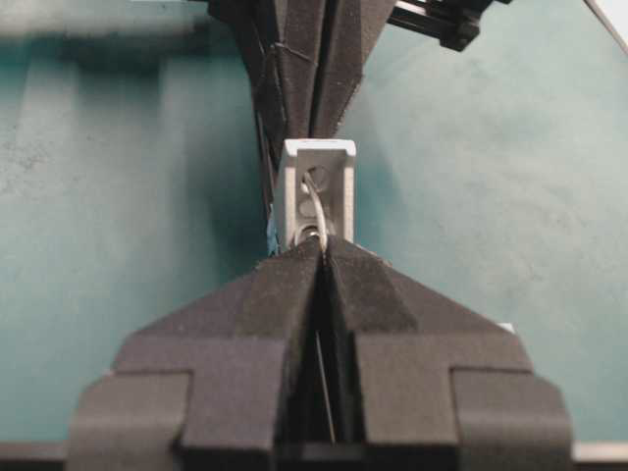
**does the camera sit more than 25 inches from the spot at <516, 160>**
No

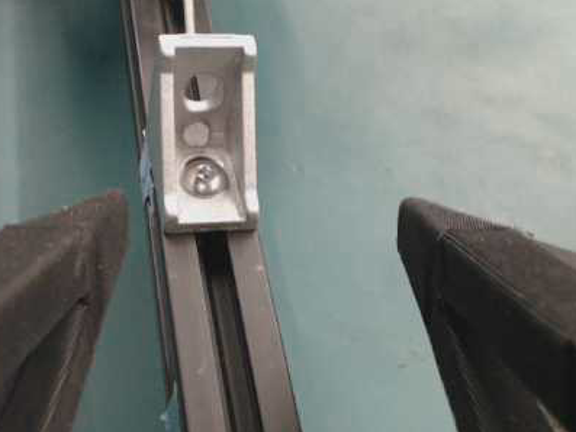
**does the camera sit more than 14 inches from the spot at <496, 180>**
No

